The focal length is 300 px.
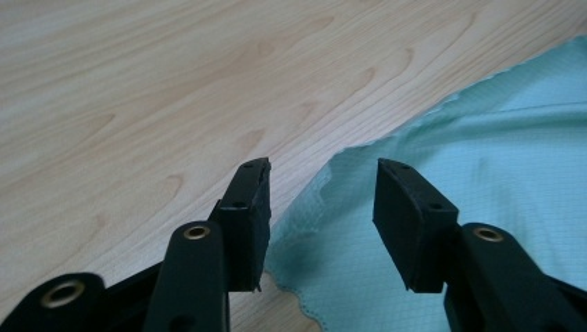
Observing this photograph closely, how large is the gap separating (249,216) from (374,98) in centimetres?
13.4

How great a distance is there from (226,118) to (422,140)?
0.372ft

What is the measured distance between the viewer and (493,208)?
14.5 centimetres

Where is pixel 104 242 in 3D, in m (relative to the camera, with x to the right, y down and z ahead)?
(-0.091, 0.037, 0.144)

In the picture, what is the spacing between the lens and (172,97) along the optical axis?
0.616 feet

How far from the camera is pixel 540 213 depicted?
144mm

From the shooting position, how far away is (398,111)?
17.7 centimetres

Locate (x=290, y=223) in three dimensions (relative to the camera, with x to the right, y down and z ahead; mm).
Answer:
(-2, 26, 137)

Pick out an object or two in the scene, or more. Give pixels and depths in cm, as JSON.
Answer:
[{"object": "cloth", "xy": [485, 172], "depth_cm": 15.6}]

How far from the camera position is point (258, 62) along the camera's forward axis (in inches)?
7.89

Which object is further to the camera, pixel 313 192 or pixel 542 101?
pixel 542 101

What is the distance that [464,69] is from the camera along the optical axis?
192 millimetres

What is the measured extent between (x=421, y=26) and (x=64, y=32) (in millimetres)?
262

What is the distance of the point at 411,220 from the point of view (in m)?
0.076

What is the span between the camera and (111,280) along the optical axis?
13.6cm

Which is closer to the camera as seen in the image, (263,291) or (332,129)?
(263,291)

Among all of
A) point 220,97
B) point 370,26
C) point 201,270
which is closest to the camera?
point 201,270

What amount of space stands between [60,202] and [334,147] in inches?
5.81
